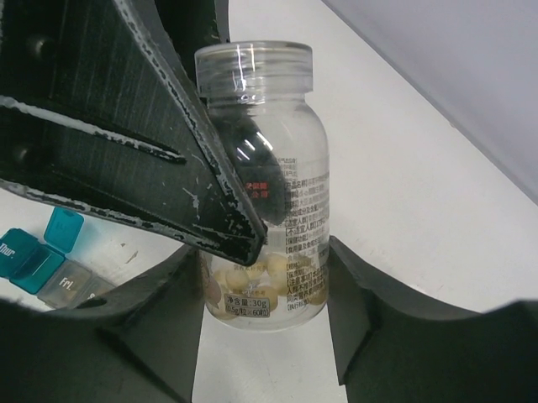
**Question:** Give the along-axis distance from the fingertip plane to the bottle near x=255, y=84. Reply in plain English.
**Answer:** The fingertips would draw level with the bottle after a forward move of 1.0 cm.

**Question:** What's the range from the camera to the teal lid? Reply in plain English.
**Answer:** From the viewpoint of this photo, the teal lid is 28.1 cm away.

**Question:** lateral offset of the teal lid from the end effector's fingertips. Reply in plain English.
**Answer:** I need to move sideways to line up with the teal lid, and the move is 17.6 cm left.

